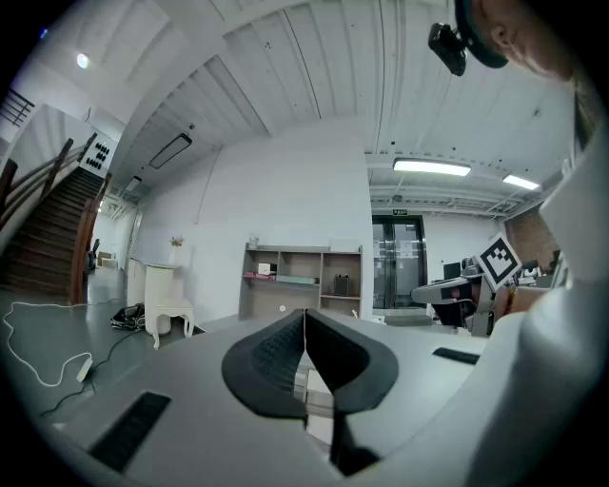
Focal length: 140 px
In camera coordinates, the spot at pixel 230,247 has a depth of 134 cm.
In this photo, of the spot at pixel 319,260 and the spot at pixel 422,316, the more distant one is the spot at pixel 422,316.
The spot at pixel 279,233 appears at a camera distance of 121 cm.
